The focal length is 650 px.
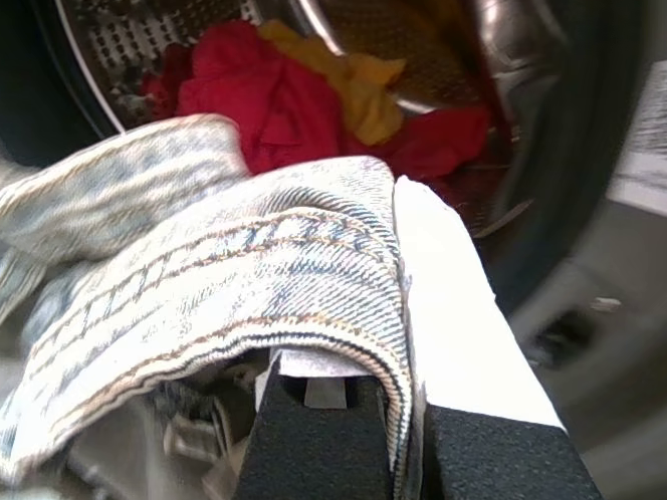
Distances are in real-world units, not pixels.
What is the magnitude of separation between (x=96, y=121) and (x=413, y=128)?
0.405m

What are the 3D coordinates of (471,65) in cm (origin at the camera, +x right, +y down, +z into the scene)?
(17.5, -23.4, 81.5)

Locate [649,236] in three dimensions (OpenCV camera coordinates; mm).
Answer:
(131, -6, 269)

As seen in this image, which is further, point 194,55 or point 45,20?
point 194,55

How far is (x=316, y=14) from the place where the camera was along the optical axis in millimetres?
807

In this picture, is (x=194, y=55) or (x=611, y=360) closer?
(x=611, y=360)

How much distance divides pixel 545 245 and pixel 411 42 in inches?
23.17

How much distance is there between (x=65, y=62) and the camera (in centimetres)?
49.4

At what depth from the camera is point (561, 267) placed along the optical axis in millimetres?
303

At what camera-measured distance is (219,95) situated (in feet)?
2.123

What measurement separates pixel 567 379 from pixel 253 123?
0.418 meters

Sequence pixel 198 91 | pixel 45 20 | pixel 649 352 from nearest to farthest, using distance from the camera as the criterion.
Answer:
pixel 649 352 → pixel 45 20 → pixel 198 91

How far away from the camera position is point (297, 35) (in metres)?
0.779

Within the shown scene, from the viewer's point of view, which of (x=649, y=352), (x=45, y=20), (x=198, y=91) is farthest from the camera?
(x=198, y=91)

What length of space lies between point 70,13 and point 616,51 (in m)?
0.419

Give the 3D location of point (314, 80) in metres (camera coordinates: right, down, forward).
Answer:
(-0.019, -0.179, 0.679)

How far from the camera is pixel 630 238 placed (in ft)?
0.900

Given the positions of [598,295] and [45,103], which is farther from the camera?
[45,103]

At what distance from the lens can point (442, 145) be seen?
2.586ft

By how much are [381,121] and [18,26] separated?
1.358 ft

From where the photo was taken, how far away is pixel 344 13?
815 mm

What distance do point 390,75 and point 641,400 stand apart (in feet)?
1.992

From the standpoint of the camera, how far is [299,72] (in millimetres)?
674
